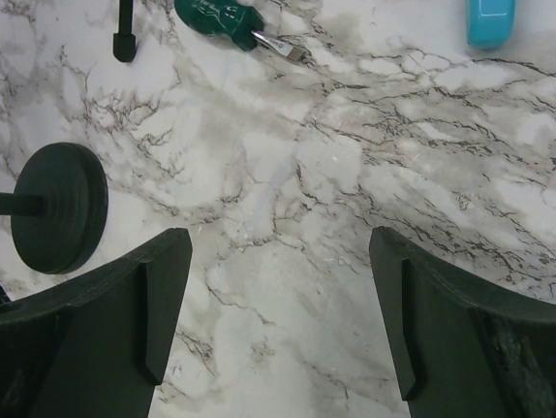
**Question:** Determine how far the end effector tips are from the black clip-topped stand at (x=125, y=48). No need to be exact. Don't use digits.
**Answer:** twenty-three centimetres

**Question:** Determine the axial distance between the fingertips and the screwdriver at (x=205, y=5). No need to be exact. Don't use digits.
**Answer:** sixteen centimetres

**Question:** Can you see if the screwdriver is left of the fingertips?
**Answer:** yes

